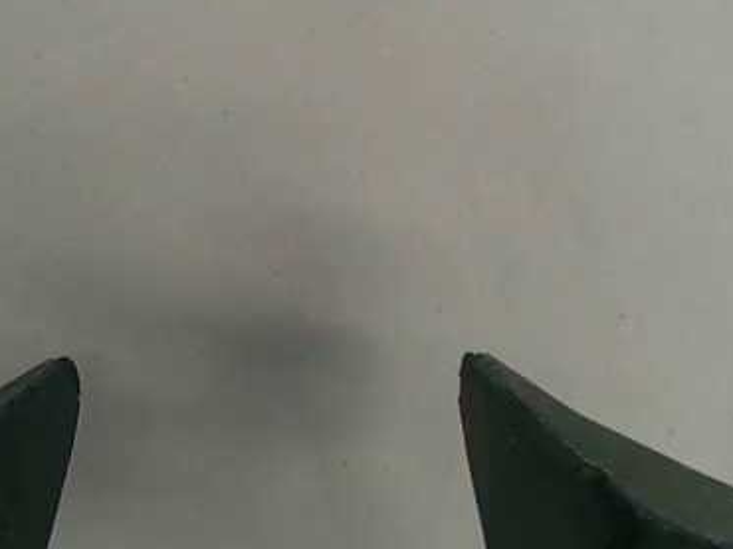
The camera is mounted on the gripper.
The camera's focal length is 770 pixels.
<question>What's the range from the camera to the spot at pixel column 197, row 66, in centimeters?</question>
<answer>17.3 centimeters</answer>
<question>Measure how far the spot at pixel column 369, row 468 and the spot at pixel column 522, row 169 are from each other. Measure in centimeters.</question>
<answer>8.5 centimeters</answer>
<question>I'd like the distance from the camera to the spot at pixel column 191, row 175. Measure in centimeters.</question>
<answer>17.5 centimeters</answer>
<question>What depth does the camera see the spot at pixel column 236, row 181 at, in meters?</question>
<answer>0.178 meters</answer>
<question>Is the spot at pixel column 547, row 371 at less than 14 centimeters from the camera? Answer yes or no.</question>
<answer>no</answer>
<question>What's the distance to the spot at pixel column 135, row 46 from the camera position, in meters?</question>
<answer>0.168 meters</answer>
